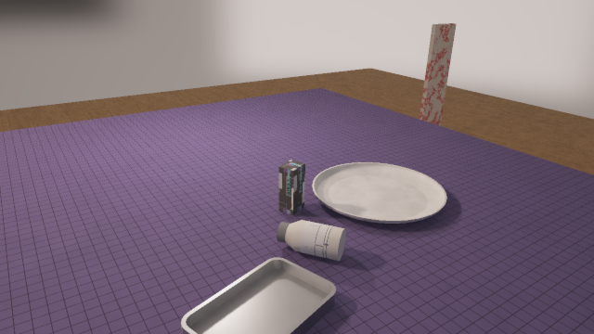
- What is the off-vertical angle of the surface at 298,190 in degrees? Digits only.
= 0
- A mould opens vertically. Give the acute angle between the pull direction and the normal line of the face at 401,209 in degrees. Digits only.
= 0
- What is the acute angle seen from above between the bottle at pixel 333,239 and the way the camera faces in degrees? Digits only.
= 70
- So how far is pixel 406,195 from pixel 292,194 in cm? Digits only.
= 23.2
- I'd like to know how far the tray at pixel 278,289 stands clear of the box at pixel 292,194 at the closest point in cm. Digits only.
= 15.3
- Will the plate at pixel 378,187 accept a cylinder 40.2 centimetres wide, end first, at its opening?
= nope
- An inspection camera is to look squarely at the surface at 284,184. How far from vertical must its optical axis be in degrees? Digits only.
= 90
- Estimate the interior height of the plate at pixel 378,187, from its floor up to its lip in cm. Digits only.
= 1.7
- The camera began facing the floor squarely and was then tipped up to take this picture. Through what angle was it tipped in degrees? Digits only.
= 67
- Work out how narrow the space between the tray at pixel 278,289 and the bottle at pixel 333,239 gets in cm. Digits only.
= 3.5
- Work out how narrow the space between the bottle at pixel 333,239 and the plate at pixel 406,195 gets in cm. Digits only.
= 7.3
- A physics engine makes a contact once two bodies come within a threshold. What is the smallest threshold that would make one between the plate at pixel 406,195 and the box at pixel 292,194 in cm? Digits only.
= 2.4
